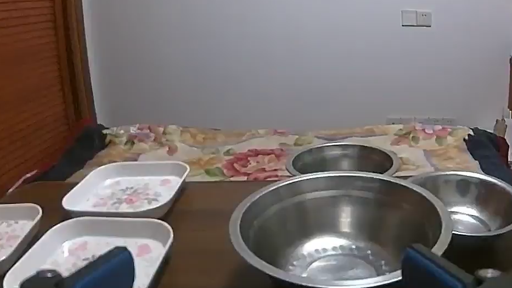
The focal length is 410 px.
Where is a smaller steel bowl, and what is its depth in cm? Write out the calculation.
Location: (345, 156)
Edges: (290, 158), (398, 158)
Size in pixels = 398 - 290 = 108 px
Actual size ≈ 13.2 cm
Distance from the camera = focal length · actual size / size in pixels = 410 · 13.2 / 108 = 50.1 cm
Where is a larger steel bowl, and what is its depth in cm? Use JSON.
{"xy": [330, 236], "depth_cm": 38.5}
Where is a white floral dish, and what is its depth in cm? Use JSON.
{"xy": [77, 241], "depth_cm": 39.1}
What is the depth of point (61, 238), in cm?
38.3
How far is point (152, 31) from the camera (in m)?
2.323
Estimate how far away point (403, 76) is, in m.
2.221
